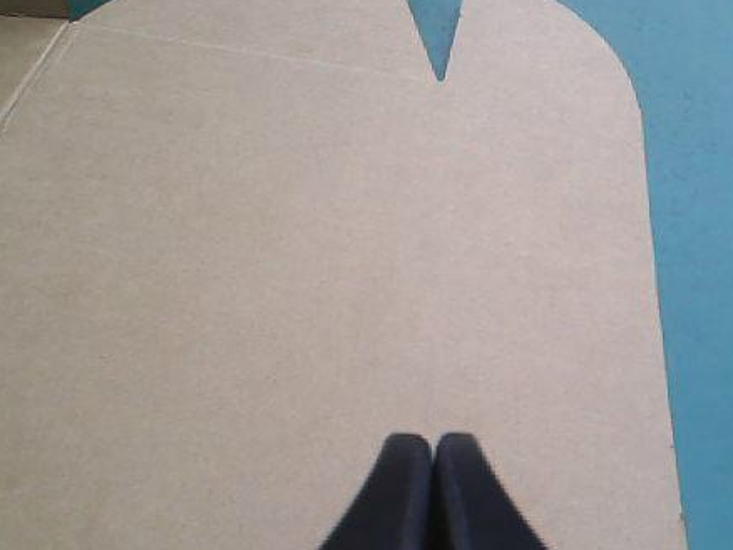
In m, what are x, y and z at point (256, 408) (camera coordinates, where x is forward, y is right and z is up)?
(0.284, -0.037, -0.045)

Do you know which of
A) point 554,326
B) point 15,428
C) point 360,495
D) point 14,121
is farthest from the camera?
point 14,121

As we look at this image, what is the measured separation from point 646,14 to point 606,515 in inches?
12.40

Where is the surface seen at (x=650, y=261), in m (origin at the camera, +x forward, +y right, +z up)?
(0.342, 0.119, 0.006)

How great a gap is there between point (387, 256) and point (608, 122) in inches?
5.73

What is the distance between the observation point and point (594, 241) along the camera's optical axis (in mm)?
347

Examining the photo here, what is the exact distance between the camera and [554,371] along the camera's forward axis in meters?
0.302

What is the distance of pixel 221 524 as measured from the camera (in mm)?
257

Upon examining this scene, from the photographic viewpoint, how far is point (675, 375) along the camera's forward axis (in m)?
0.305

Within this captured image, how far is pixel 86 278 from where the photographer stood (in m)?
0.315

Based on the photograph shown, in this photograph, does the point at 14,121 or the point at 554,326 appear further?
the point at 14,121

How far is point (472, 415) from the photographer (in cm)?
28.8

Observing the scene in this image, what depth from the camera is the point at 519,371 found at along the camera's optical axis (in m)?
0.301

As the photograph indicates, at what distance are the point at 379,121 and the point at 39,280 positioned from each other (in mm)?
164

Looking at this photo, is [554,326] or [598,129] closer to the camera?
[554,326]

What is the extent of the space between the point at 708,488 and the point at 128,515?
0.189m

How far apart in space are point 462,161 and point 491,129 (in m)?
0.028

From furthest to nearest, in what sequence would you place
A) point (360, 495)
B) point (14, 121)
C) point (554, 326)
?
point (14, 121) > point (554, 326) > point (360, 495)

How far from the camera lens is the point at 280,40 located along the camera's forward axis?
423 mm

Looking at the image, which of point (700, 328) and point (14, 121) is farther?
point (14, 121)

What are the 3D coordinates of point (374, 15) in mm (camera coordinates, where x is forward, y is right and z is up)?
(445, 4, 139)

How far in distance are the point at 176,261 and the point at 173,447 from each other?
0.080 metres

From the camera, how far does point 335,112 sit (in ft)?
1.277
